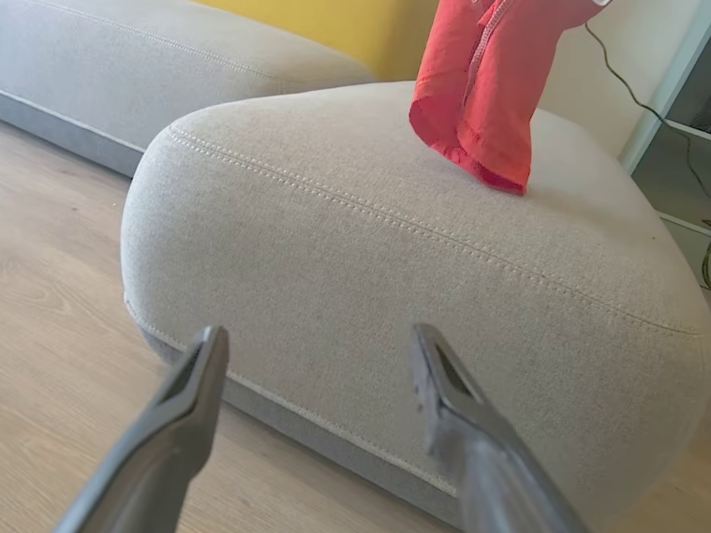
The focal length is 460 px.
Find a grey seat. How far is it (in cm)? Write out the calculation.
Position in the image: (392, 267)
Opposite edges: (159, 135), (697, 424)
Span in the image = √((697 − 159)² + (424 − 135)²) = 611 px
True span ≈ 51.7 cm
Depth = focal length × true span / span in the image = 460 × 51.7 / 611 = 38.9 cm
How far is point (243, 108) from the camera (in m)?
0.465
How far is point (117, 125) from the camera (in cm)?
93.2
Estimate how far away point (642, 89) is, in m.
1.369
